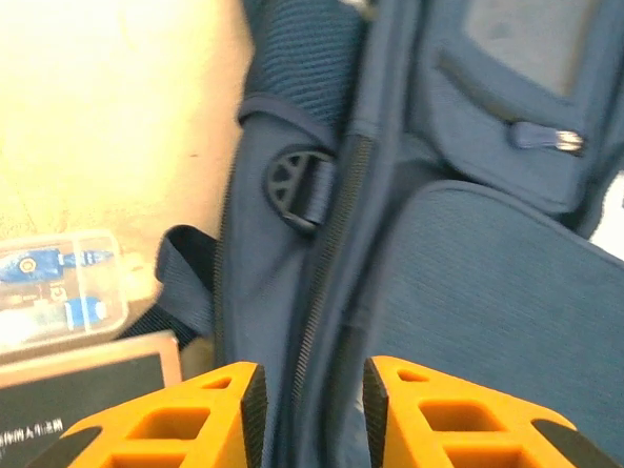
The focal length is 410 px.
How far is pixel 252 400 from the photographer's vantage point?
0.08m

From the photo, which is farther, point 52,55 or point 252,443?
point 52,55

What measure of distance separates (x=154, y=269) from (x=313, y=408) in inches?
3.61

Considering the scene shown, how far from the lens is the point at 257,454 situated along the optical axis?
86 millimetres

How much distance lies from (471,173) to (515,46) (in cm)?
7.6

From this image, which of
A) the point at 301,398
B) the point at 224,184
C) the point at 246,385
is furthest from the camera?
the point at 224,184

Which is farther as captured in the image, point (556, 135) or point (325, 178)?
point (556, 135)

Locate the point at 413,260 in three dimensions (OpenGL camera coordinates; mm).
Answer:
(41, -11, -167)

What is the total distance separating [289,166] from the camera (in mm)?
165

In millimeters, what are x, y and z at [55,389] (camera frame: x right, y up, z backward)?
(-95, -57, -149)

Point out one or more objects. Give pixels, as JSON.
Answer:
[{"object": "small clear plastic box", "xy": [48, 286]}]

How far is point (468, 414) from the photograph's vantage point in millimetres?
70

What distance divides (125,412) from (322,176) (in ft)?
0.38

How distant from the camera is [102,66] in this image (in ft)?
0.60

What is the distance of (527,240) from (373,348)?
96 mm

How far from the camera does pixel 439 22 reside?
18.4 centimetres

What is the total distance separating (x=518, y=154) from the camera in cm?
20.2

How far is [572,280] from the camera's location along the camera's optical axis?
7.93 inches
